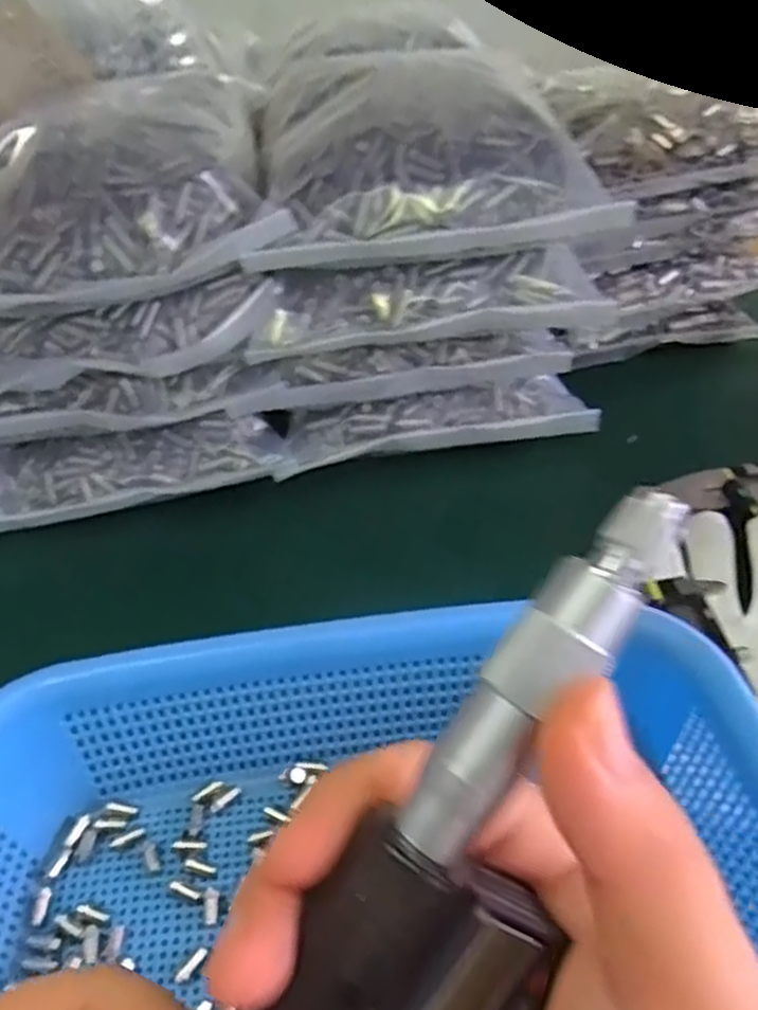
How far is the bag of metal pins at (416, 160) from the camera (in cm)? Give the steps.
Edges: (291, 213), (634, 203)
Real size: about 18.5 cm
Size in the image = sqrt((634 - 291)^2 + (213 - 203)^2) = 343 px
Focal length: about 770 px
Depth = focal length * real size / size in the image = 770 * 18.5 / 343 = 41.5 cm
